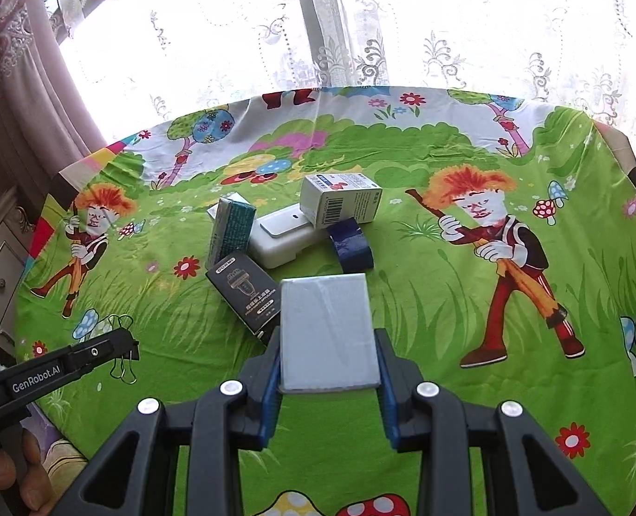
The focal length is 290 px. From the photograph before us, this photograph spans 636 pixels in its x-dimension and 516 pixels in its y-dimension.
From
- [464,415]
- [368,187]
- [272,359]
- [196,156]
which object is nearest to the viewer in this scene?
[464,415]

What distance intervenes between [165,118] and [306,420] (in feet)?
2.386

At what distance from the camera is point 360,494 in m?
0.134

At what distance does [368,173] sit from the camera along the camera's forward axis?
0.353 metres

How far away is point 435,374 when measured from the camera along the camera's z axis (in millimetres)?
178

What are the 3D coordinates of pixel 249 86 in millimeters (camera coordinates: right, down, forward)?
(-161, -389, 551)

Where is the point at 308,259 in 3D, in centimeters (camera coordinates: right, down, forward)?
(-0.9, 0.1, 27.4)

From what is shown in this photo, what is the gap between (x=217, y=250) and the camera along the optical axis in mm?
249

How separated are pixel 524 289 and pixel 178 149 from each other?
62.5 cm

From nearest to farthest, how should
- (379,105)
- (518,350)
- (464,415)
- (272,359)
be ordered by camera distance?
1. (464,415)
2. (272,359)
3. (518,350)
4. (379,105)

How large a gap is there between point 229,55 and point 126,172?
33.3cm

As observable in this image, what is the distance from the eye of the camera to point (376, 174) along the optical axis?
1.143 feet

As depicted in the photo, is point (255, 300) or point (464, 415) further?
point (255, 300)

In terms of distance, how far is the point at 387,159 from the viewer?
366 millimetres

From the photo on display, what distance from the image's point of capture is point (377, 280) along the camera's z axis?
243 mm

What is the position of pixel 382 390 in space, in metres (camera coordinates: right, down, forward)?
(0.020, 0.042, 0.081)

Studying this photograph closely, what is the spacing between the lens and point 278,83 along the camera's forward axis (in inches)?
21.38

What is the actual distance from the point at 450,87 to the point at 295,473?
60.4cm

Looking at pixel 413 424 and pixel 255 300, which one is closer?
pixel 413 424

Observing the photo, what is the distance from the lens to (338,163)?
38.2 cm

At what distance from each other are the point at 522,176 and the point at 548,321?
0.214 m

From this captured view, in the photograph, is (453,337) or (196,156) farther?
(196,156)

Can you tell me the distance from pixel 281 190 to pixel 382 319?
22.6 cm
